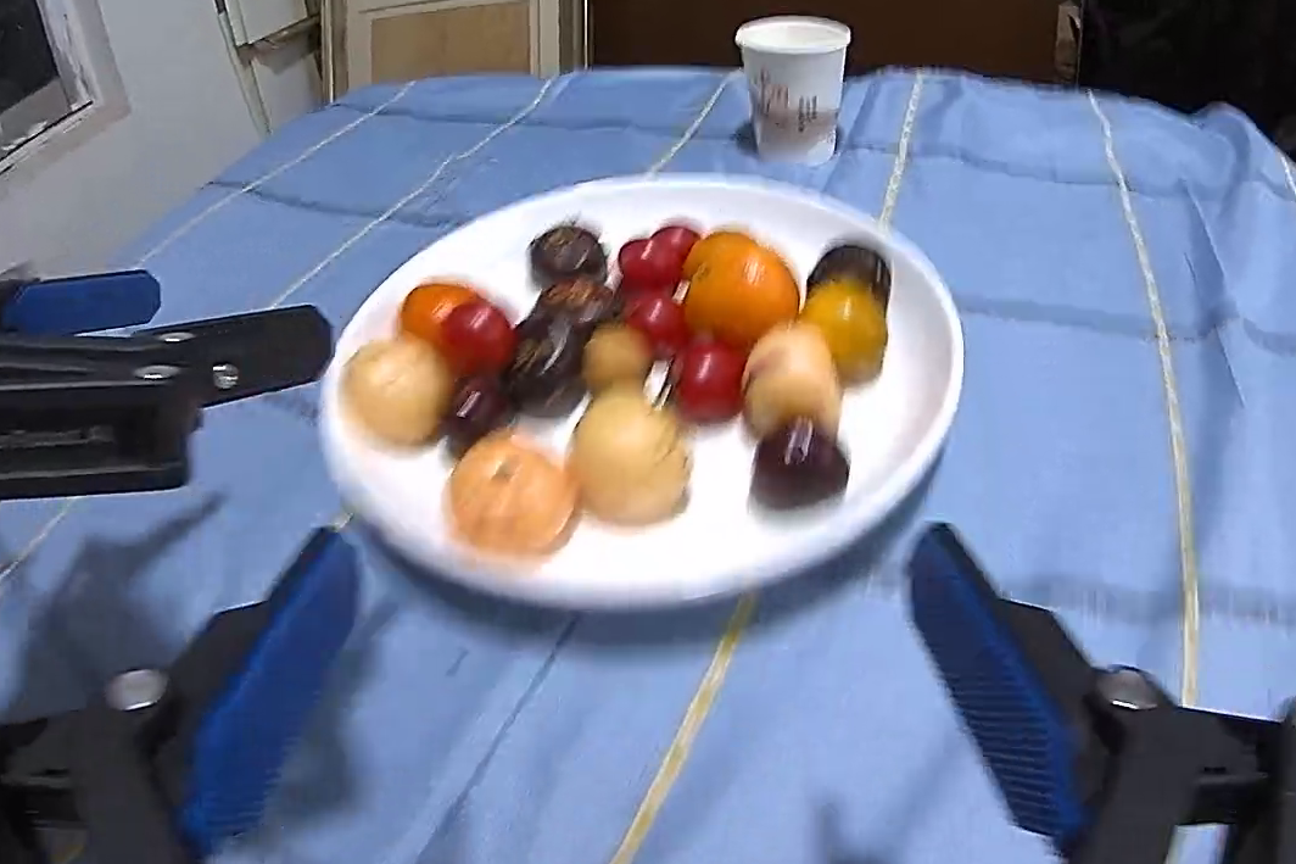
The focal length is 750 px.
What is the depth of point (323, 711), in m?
0.211
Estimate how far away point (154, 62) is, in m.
1.190
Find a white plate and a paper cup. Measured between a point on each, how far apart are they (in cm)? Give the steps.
White plate: pixel (703, 541), depth ≈ 24.7 cm
Paper cup: pixel (791, 57), depth ≈ 42.9 cm
Offset in the image plane ≈ 24.8 cm
Depth offset = 42.9 - 24.7 = 18.2 cm
Distance = sqrt(offset in the image plane^2 + depth offset^2) = sqrt(24.8^2 + 18.2^2) = 30.8 cm
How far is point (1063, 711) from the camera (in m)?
0.065
